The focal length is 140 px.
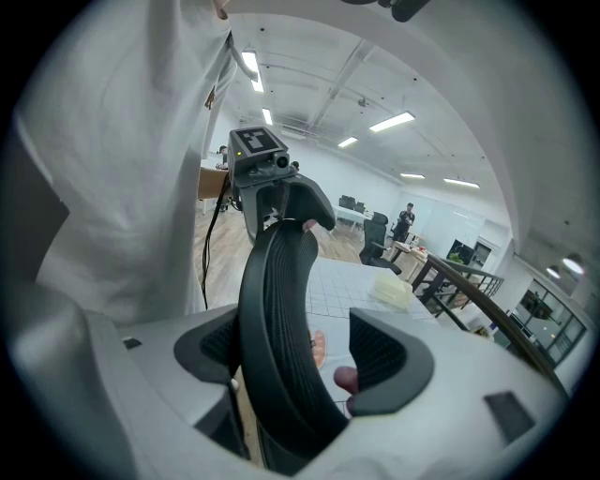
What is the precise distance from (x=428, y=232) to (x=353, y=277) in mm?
6180

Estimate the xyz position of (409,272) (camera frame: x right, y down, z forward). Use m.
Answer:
(3.097, 0.985, 3.438)

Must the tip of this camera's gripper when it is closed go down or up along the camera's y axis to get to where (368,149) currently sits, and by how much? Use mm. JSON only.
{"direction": "up", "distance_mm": 4057}

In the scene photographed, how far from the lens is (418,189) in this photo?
5317 mm

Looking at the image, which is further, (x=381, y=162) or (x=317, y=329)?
(x=381, y=162)

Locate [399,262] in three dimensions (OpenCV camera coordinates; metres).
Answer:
(3.130, 0.763, 3.946)

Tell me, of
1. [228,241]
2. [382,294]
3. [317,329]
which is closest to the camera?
[317,329]

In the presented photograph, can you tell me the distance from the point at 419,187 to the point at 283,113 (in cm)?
671.3

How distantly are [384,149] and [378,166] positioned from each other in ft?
2.748

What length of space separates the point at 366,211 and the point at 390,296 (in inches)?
252.88

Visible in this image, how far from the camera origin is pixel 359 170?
5.827 m

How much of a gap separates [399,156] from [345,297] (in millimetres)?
7276

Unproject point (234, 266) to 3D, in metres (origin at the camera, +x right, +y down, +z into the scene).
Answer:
(-0.956, 0.413, 1.912)

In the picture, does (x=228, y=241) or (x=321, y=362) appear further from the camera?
(x=228, y=241)

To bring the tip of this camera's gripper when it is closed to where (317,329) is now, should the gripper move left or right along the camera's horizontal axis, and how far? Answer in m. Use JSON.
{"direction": "right", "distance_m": 0.071}

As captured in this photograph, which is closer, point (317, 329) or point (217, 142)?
point (317, 329)

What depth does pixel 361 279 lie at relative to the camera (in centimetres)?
93.0

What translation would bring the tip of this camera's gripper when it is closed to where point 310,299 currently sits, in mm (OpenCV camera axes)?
(53, 245, 546)

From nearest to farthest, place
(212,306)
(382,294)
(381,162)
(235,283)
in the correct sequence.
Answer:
(382,294), (212,306), (235,283), (381,162)

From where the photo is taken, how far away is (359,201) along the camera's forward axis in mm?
6315

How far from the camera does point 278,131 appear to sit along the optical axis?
202.96 inches

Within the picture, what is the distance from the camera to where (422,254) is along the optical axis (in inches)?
80.04

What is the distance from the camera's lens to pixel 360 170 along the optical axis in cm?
582.9

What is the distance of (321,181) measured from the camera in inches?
234.25

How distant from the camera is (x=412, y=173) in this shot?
15.981ft

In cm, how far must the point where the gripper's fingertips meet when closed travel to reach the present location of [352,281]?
88.8

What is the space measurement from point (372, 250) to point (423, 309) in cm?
134.3
